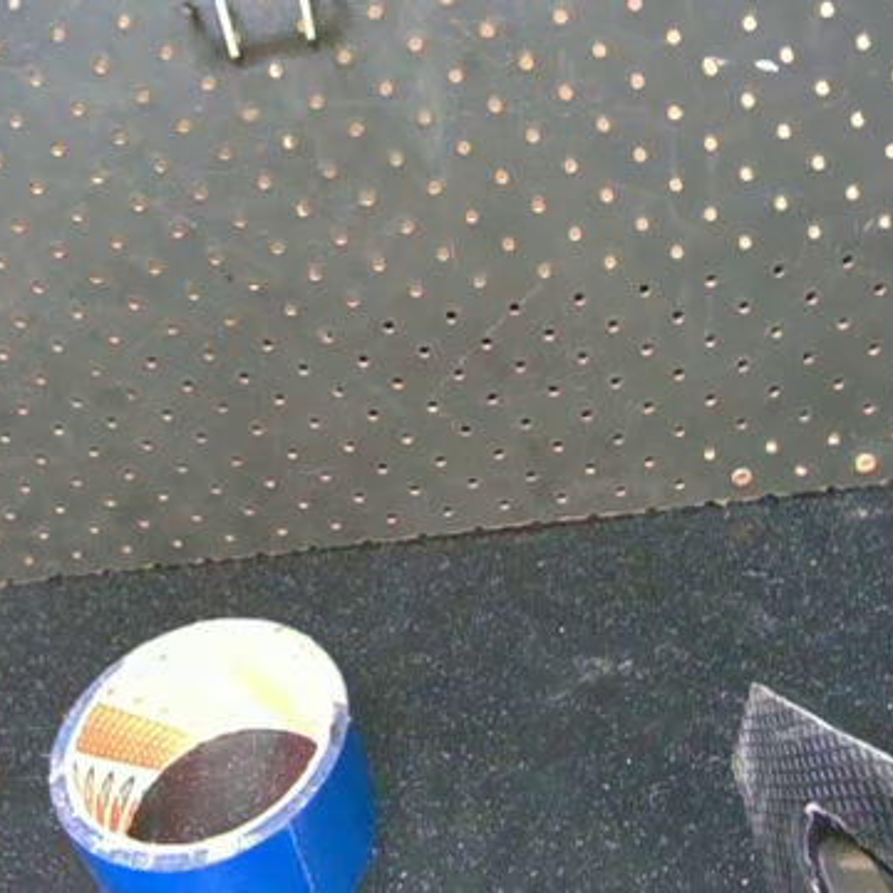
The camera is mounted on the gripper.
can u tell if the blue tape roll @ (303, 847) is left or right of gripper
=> left
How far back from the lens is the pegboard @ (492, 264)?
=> 31.6 centimetres
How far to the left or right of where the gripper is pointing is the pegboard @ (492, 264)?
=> right: 4.6 centimetres
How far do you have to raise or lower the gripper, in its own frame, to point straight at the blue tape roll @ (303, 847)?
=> down: 11.8 centimetres
